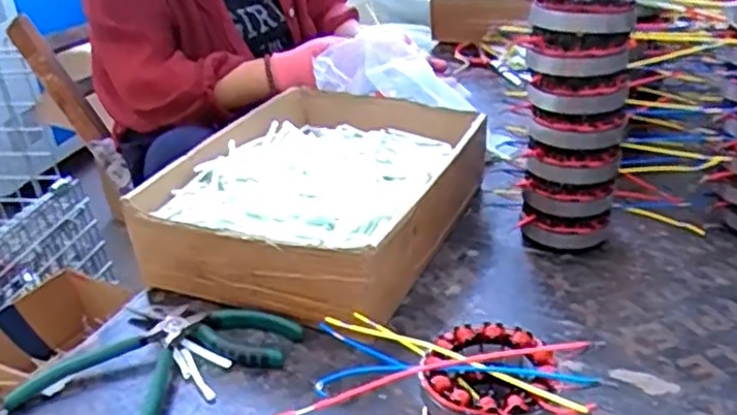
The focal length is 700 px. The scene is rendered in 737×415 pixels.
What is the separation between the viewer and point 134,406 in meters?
0.51

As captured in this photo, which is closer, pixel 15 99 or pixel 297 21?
pixel 297 21

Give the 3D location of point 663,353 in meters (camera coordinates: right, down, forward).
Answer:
(0.226, 0.112, 0.540)

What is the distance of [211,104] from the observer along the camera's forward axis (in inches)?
38.24

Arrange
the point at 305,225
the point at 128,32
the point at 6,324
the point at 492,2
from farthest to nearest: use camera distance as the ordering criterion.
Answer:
1. the point at 492,2
2. the point at 6,324
3. the point at 128,32
4. the point at 305,225

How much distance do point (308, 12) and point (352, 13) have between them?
0.322 ft

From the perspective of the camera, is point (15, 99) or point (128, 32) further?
point (15, 99)

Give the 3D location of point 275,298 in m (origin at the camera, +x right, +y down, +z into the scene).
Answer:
(-0.077, 0.075, 0.581)

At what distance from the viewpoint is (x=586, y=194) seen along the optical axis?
25.31 inches

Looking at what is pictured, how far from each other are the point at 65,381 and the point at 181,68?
1.832ft

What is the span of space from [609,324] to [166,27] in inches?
27.78

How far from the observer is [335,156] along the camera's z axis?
722mm

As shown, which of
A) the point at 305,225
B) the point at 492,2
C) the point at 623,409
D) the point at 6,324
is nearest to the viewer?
the point at 623,409

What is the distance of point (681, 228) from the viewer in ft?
2.27

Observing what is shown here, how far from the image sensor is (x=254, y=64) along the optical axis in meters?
0.98

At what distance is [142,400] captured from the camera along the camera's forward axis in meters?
0.51

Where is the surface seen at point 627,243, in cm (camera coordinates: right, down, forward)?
(24.9, 3.4, 67.8)

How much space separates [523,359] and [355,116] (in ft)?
1.45

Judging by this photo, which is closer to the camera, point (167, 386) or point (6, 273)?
point (167, 386)

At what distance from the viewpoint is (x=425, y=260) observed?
2.134ft

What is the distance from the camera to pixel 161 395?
519 millimetres

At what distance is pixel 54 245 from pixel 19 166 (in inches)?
10.55

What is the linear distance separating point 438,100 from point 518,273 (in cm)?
23.0
